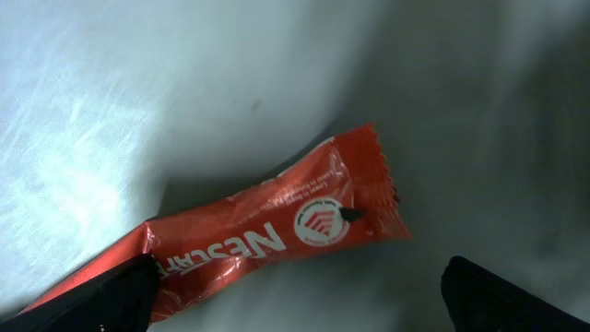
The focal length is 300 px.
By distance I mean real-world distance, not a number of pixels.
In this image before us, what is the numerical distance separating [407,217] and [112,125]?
0.101 meters

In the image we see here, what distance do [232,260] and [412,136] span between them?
0.073 m

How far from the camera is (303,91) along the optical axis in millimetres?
92

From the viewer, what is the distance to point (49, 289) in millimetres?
90

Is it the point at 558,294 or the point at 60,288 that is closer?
the point at 60,288

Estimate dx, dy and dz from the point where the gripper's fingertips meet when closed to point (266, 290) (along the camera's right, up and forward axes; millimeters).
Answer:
(-10, -9, 8)

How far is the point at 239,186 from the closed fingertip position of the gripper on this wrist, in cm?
3.2

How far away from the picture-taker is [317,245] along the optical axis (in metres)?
0.092

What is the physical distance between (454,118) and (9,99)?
13.3 centimetres

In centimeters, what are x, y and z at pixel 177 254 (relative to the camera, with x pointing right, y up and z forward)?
(-3.6, -2.7, 9.0)

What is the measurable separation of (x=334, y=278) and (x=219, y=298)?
4.0 centimetres

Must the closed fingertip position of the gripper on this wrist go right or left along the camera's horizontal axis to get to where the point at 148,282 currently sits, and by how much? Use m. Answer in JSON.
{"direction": "left", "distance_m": 0.046}

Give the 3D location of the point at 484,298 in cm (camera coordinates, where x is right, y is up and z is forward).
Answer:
(4.8, -3.4, 7.5)

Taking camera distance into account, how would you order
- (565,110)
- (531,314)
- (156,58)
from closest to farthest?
(531,314), (156,58), (565,110)

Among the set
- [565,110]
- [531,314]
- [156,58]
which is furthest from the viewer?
[565,110]

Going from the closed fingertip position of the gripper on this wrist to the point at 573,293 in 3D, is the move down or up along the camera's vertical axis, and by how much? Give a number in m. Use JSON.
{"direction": "down", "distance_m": 0.021}

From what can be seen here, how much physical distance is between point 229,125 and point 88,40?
4.2cm

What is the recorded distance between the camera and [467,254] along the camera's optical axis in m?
0.117

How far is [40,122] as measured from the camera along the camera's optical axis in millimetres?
80

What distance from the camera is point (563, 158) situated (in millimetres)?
115

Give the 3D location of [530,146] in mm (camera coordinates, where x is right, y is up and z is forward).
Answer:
(88, 8, 112)

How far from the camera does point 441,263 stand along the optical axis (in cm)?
11.5

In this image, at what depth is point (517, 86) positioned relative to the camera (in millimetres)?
106

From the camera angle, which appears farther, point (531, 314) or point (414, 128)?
point (414, 128)

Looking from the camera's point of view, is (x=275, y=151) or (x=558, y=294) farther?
(x=558, y=294)

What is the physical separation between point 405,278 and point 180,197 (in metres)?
0.087

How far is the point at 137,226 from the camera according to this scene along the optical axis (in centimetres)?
9.2
